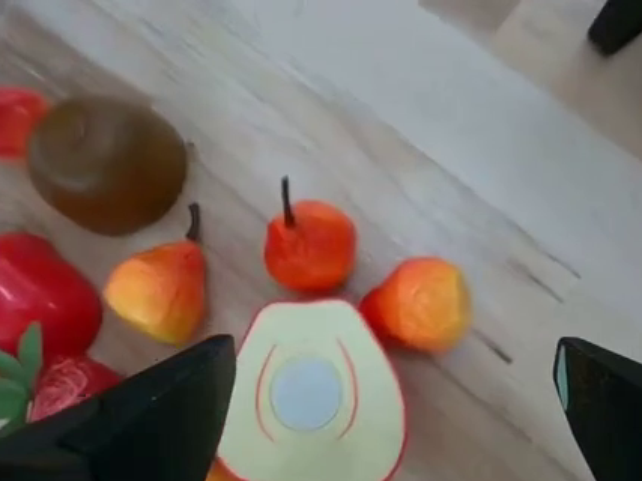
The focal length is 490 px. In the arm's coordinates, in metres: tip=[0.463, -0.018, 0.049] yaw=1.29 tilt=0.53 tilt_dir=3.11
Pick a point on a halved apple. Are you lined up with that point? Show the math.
Halved apple: at (308, 397)
Where the gripper would land: (404, 353)
Offset right in the picture ≈ -0.026 m
Offset up in the picture ≈ -0.013 m
Picture right, in the arm's axes = (cos(yaw), sin(yaw)) = (cos(1.29), sin(1.29)) = (0.277, 0.961)
Picture up, in the arm's axes = (-sin(yaw), cos(yaw)) = (-0.961, 0.277)
Move = offset right × picture right + offset up × picture up = -0.026 × (0.277, 0.961) + (-0.013) × (-0.961, 0.277) = (0.005, -0.029) m
Goal = tip + move = (0.463, -0.018) + (0.005, -0.029) = (0.468, -0.047) m
Length of the move = √(0.005² + (-0.029)²) = 0.029 m
Lined up (within 0.02 m)? 0.029 ≥ 0.02, so no
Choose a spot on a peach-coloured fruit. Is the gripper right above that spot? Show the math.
Peach-coloured fruit: at (421, 302)
Where the gripper would land: (404, 353)
Offset right in the picture ≈ 0.005 m
Offset up in the picture ≈ 0.014 m
Picture right, in the arm's axes = (cos(yaw), sin(yaw)) = (cos(1.29), sin(1.29)) = (0.277, 0.961)
Picture up, in the arm's axes = (-sin(yaw), cos(yaw)) = (-0.961, 0.277)
Move = offset right × picture right + offset up × picture up = 0.005 × (0.277, 0.961) + 0.014 × (-0.961, 0.277) = (-0.012, 0.009) m
Goal = tip + move = (0.463, -0.018) + (-0.012, 0.009) = (0.451, -0.009) m
Length of the move = √((-0.012)² + 0.009²) = 0.015 m
Lined up (within 0.02 m)? 0.015 < 0.02, so yes
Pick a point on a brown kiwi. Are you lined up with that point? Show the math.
Brown kiwi: at (107, 163)
Where the gripper would land: (404, 353)
Offset right in the picture ≈ -0.094 m
Offset up in the picture ≈ 0.060 m
Picture right, in the arm's axes = (cos(yaw), sin(yaw)) = (cos(1.29), sin(1.29)) = (0.277, 0.961)
Picture up, in the arm's axes = (-sin(yaw), cos(yaw)) = (-0.961, 0.277)
Move = offset right × picture right + offset up × picture up = -0.094 × (0.277, 0.961) + 0.060 × (-0.961, 0.277) = (-0.084, -0.074) m
Goal = tip + move = (0.463, -0.018) + (-0.084, -0.074) = (0.379, -0.092) m
Length of the move = √((-0.084)² + (-0.074)²) = 0.112 m
Lined up (within 0.02 m)? 0.112 ≥ 0.02, so no
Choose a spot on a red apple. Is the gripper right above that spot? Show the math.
Red apple: at (2, 293)
Where the gripper would land: (404, 353)
Offset right in the picture ≈ -0.132 m
Offset up in the picture ≈ 0.019 m
Picture right, in the arm's axes = (cos(yaw), sin(yaw)) = (cos(1.29), sin(1.29)) = (0.277, 0.961)
Picture up, in the arm's axes = (-sin(yaw), cos(yaw)) = (-0.961, 0.277)
Move = offset right × picture right + offset up × picture up = -0.132 × (0.277, 0.961) + 0.019 × (-0.961, 0.277) = (-0.055, -0.122) m
Goal = tip + move = (0.463, -0.018) + (-0.055, -0.122) = (0.408, -0.140) m
Length of the move = √((-0.055)² + (-0.122)²) = 0.134 m
Lined up (within 0.02 m)? 0.134 ≥ 0.02, so no
